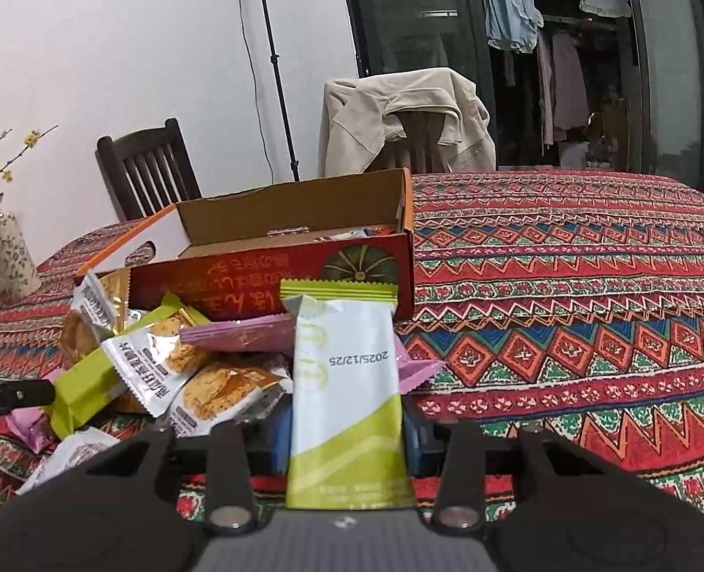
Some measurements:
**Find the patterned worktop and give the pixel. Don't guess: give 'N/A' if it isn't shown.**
<581, 326>

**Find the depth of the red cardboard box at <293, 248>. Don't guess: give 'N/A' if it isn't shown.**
That's 275mm.

